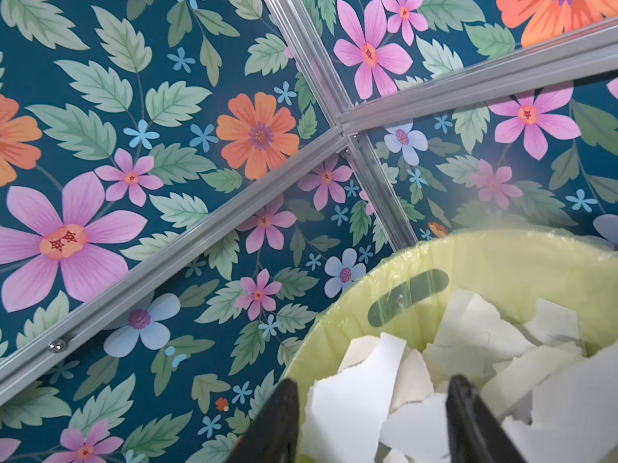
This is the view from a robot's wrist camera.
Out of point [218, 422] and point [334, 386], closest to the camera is point [334, 386].
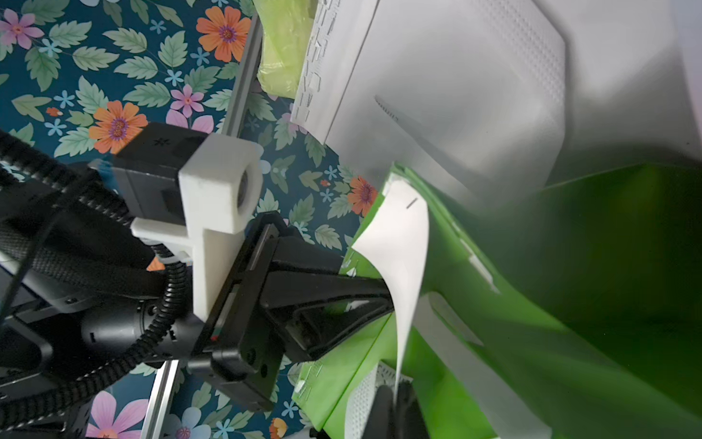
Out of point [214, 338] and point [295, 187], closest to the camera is point [214, 338].
